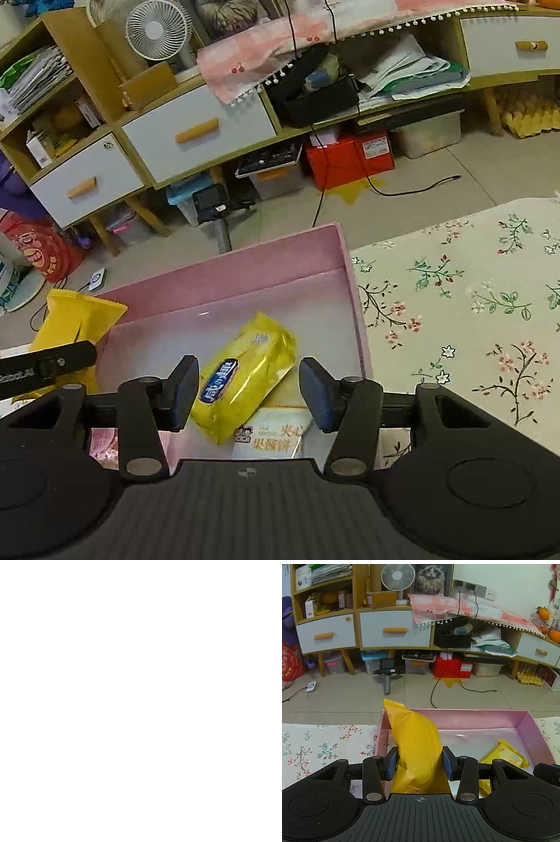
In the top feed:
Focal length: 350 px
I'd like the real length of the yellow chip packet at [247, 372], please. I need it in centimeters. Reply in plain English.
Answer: That's around 8.4 cm.
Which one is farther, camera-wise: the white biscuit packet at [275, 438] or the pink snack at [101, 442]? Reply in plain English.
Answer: The pink snack, by depth.
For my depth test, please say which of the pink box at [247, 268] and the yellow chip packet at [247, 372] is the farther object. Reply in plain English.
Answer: The pink box lies farther out.
